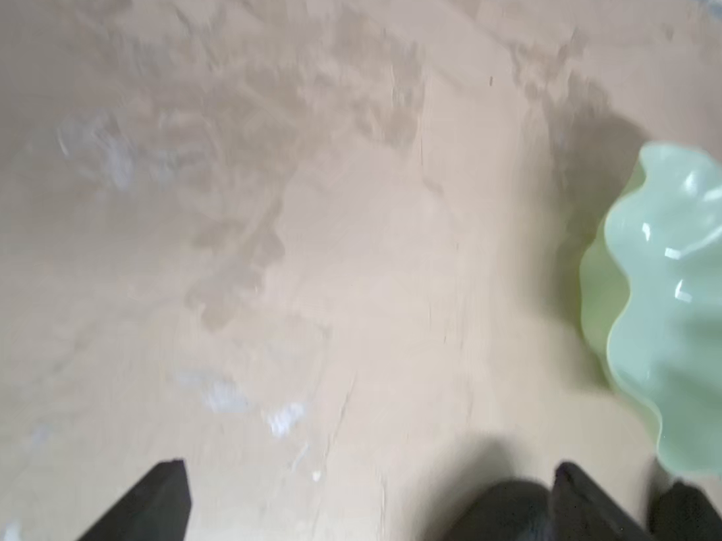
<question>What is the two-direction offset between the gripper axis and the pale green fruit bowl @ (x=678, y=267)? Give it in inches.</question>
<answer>right by 11.3 inches and down by 4.5 inches</answer>
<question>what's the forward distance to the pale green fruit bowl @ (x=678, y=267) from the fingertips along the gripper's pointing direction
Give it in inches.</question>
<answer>11.1 inches</answer>
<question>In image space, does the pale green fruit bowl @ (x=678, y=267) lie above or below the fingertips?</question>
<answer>above</answer>
